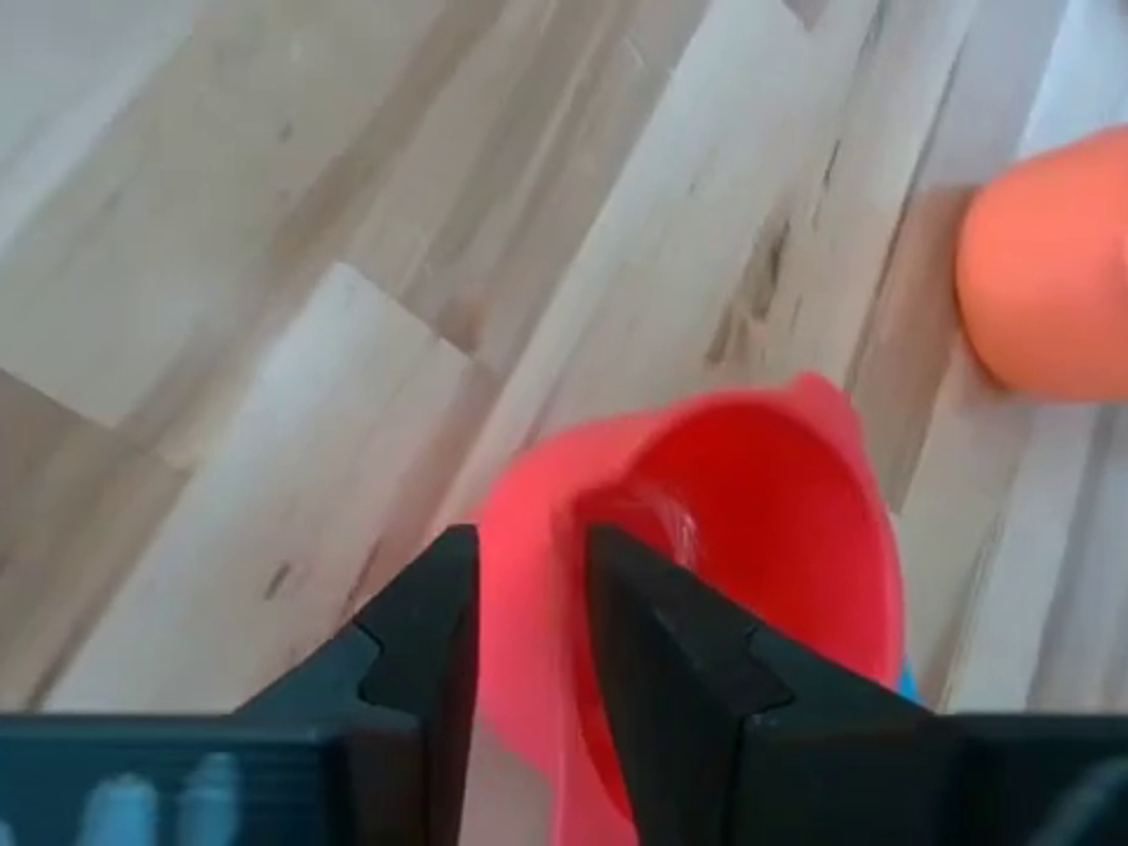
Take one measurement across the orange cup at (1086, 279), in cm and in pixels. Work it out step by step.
Real span: about 7.6 cm
Opposite edges: (1086, 139), (1086, 398)
Span in pixels = 398 - 139 = 259 px
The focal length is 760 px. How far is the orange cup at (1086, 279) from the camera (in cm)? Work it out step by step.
Distance from the camera = focal length * real span / span in pixels = 760 * 7.6 / 259 = 22.3 cm
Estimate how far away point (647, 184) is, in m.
0.18
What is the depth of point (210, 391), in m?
0.13
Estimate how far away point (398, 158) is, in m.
0.15
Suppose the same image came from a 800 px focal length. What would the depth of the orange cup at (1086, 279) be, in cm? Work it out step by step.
Distance from the camera = focal length * real span / span in pixels = 800 * 7.6 / 259 = 23.5 cm
